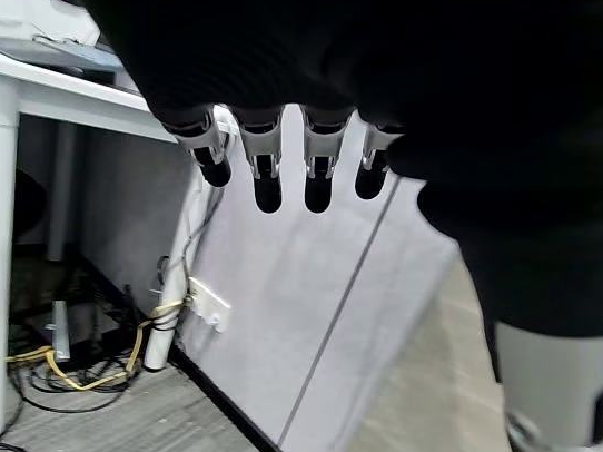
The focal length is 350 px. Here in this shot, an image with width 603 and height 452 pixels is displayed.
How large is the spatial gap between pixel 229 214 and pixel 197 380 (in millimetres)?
430

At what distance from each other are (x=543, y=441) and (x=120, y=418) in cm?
90.8

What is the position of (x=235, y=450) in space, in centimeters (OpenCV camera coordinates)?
(-16.1, 53.9, 78.4)

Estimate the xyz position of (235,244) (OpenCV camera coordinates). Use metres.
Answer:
(-0.156, 0.044, 0.798)

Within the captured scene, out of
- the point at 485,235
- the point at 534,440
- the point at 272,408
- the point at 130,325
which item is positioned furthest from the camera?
the point at 130,325

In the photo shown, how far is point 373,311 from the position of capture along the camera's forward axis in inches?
23.95

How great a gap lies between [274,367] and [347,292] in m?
0.252

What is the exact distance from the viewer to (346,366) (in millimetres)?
641

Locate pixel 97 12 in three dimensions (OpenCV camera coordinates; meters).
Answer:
(-0.033, -0.035, 0.060)

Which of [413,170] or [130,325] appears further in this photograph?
[130,325]

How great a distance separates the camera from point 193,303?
2.773ft

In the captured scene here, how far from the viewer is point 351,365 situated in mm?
636

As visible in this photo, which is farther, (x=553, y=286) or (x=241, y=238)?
(x=241, y=238)

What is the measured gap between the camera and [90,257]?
1054mm

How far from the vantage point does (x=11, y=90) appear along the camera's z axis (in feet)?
1.385

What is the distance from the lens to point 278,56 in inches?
2.49

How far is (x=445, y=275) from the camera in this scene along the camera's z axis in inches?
21.12

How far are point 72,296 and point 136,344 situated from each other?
9.46 inches

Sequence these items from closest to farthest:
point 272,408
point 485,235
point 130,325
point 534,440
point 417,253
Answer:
point 485,235
point 534,440
point 417,253
point 272,408
point 130,325

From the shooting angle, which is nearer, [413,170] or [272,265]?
[413,170]

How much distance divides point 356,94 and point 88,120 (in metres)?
0.562

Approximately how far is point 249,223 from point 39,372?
577mm

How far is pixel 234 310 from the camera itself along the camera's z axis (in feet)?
2.596
